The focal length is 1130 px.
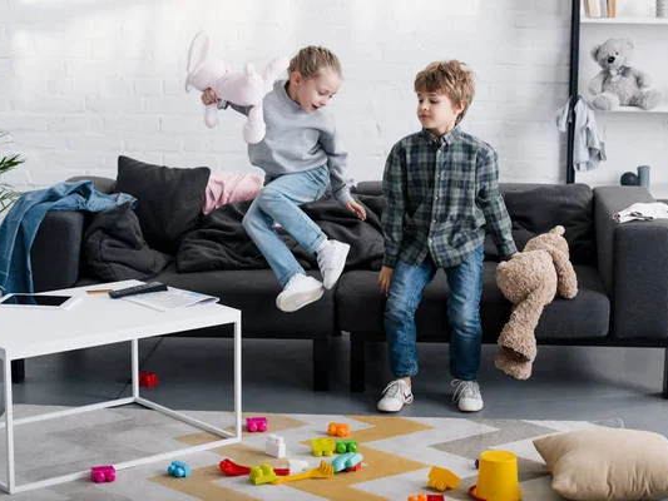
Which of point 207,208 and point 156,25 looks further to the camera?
point 156,25

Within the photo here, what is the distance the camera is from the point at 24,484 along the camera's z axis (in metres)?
2.97

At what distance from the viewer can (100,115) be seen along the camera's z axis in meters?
5.32

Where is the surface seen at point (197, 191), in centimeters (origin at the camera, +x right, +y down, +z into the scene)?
(-52, -23, 432)

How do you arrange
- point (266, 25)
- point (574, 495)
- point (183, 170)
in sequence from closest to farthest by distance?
point (574, 495)
point (183, 170)
point (266, 25)

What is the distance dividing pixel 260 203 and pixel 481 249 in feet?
2.51

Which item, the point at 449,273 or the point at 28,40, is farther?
the point at 28,40

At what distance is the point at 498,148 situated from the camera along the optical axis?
17.4 feet

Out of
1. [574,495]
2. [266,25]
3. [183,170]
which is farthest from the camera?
[266,25]

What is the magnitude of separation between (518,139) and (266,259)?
180 cm

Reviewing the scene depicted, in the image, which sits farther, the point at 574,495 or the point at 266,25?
the point at 266,25

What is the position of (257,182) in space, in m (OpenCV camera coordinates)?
(-0.30, -0.27, 4.46)

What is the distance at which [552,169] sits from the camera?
17.3 ft

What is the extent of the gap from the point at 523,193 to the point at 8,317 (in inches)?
79.0

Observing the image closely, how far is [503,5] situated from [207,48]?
6.37 feet

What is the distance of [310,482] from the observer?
2989mm

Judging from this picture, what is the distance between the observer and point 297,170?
391cm

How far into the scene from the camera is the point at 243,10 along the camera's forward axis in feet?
17.2

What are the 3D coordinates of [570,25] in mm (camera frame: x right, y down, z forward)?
(1078, -1024, 5150)

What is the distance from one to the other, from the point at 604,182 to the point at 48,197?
2.64 m

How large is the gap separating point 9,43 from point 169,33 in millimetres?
755

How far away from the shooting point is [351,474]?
3.04 metres

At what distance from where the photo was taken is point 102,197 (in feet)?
13.5
